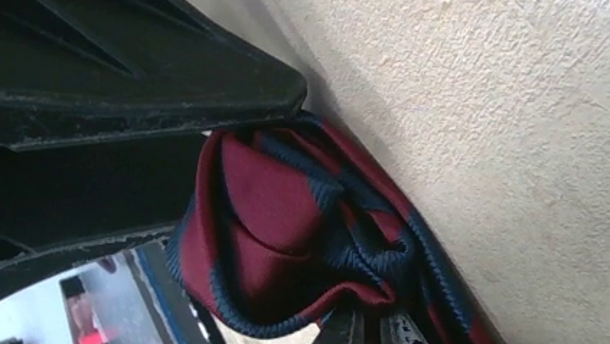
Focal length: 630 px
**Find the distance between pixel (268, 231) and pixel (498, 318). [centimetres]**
5.4 cm

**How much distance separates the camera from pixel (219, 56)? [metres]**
0.154 m

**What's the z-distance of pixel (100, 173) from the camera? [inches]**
7.3 in

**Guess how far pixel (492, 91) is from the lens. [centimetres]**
10.8 cm

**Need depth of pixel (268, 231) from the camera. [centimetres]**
14.3 cm

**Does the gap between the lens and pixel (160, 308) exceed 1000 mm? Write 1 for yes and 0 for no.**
0

